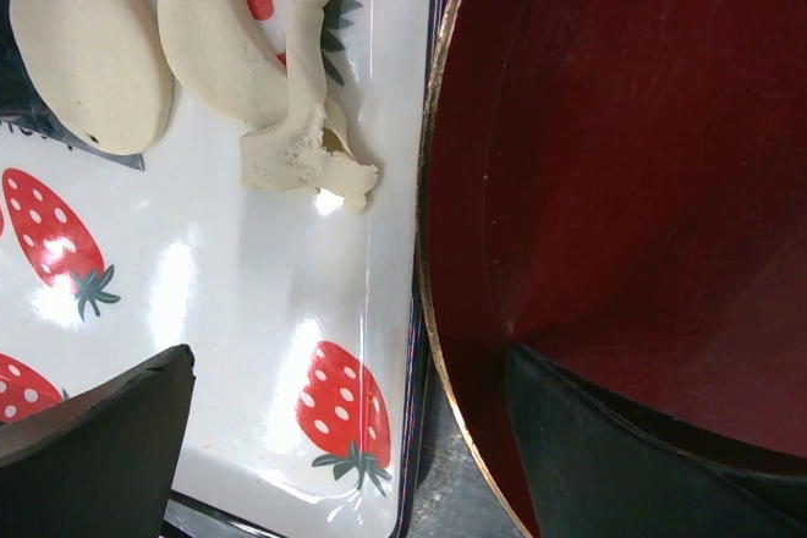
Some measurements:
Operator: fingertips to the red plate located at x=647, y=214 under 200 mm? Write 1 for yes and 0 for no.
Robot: 1
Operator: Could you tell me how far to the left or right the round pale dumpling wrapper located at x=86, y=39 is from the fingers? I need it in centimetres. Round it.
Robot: left 8 cm
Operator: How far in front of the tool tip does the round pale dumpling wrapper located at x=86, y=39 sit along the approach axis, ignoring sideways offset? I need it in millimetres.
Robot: 79 mm
